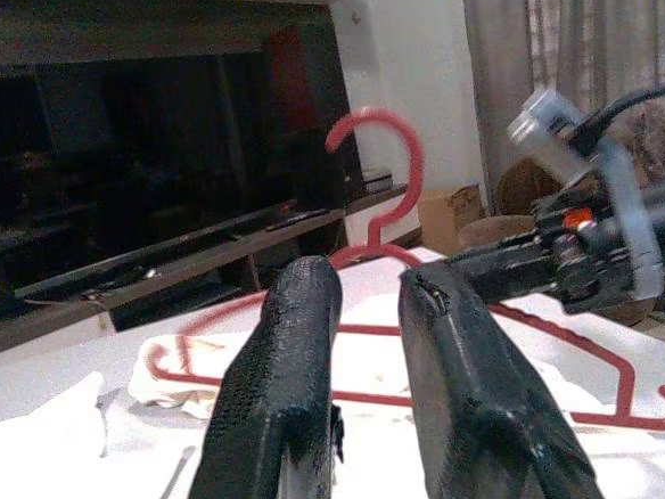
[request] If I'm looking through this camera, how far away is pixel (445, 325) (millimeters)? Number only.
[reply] 76
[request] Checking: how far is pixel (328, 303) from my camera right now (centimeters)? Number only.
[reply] 7.9
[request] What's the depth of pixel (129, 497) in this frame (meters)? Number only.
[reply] 0.323
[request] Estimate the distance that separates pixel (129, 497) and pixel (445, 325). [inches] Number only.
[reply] 13.2
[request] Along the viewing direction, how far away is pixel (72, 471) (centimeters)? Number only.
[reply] 35.7
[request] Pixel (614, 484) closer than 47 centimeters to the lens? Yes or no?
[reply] yes
